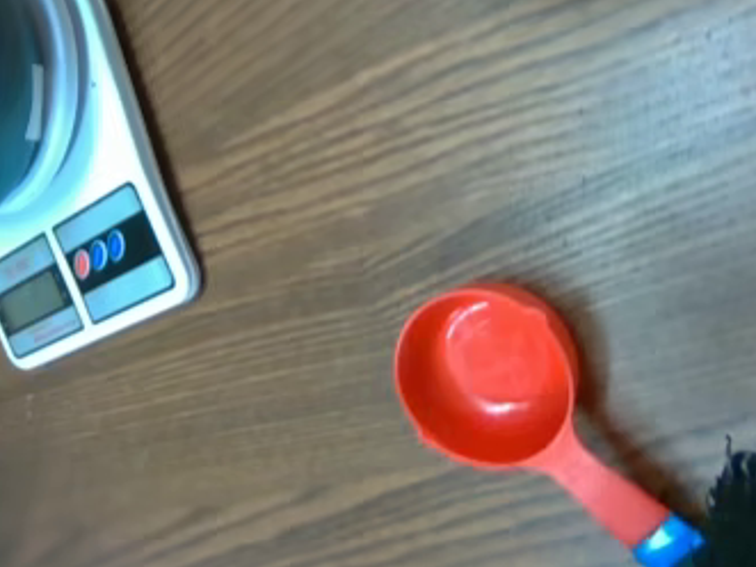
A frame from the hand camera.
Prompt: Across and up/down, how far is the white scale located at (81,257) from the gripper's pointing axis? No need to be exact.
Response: Left 14 centimeters / down 11 centimeters.

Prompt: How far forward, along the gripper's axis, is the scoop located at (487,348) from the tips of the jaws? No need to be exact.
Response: Around 16 centimeters.

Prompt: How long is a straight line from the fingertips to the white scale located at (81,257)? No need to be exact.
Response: Around 32 centimeters.

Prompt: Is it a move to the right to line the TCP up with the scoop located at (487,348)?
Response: Yes.

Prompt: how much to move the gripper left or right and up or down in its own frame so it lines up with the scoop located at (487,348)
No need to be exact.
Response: Right 5 centimeters / down 9 centimeters.

